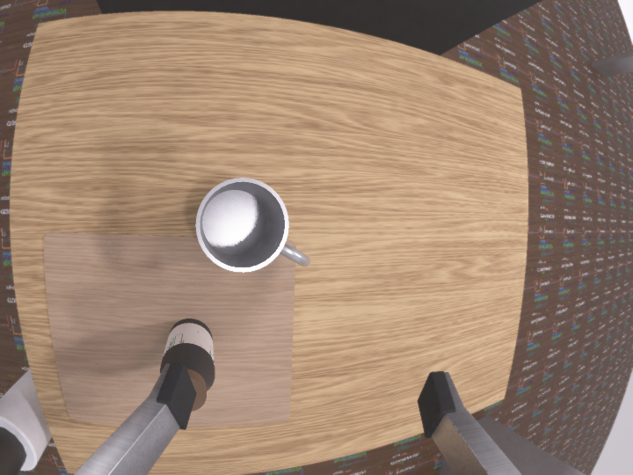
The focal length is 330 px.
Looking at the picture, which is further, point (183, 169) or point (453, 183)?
point (453, 183)

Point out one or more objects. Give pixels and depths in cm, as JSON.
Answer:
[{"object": "mug", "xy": [244, 226], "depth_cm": 31.4}, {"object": "bottle", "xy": [192, 354], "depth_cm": 23.0}]

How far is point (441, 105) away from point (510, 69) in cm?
137.3

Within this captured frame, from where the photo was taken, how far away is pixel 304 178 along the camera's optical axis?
0.337 m

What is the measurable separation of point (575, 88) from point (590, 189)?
0.678 meters

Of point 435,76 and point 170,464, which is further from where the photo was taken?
point 435,76

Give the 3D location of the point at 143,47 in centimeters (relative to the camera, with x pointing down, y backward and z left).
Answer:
(-19.8, -27.0, 18.1)

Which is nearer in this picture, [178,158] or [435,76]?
[178,158]

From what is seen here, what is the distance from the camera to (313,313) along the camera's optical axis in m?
0.350

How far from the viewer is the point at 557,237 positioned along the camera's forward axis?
147.0 cm

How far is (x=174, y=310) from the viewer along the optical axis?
30.0 centimetres

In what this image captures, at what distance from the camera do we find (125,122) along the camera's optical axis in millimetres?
273

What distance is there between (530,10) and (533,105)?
72.9cm

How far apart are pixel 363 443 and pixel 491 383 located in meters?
0.246

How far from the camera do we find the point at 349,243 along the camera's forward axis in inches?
14.11

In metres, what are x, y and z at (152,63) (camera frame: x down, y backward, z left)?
(-0.179, -0.275, 0.169)

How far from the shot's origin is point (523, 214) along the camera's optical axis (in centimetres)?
45.6

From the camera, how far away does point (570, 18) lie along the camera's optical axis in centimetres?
154.8
